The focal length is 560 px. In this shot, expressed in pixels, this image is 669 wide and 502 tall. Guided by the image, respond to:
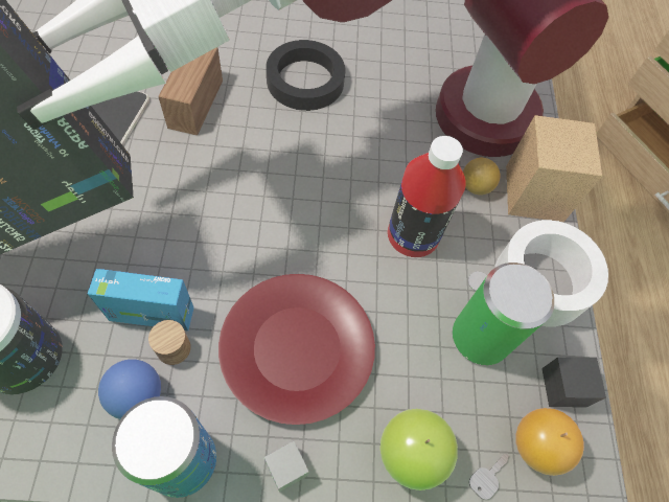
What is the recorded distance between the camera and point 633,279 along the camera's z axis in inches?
54.56

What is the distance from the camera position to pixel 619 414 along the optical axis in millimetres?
1224

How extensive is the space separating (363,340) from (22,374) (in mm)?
329

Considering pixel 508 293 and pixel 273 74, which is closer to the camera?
pixel 508 293

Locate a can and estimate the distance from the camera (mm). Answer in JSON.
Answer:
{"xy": [164, 448], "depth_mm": 426}

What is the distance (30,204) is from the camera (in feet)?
1.516

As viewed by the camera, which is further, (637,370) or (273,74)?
(637,370)

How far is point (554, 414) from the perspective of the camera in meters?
0.530

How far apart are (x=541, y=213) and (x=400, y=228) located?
0.631ft

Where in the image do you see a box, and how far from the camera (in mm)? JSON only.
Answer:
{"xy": [552, 168], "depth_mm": 608}

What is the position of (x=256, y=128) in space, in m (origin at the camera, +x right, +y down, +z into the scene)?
(-0.102, -0.161, 0.732)

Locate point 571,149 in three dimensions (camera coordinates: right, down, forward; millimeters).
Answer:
(264, -114, 623)

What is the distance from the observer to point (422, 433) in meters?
0.499

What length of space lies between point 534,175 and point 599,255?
115 millimetres

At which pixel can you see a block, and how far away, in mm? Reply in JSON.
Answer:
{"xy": [573, 382], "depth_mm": 557}

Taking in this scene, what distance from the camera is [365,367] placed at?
0.577 metres

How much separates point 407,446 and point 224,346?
20.9 centimetres

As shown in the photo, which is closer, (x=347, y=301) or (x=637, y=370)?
(x=347, y=301)

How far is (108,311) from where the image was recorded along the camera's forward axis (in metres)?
0.569

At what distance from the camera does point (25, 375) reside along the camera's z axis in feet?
1.719
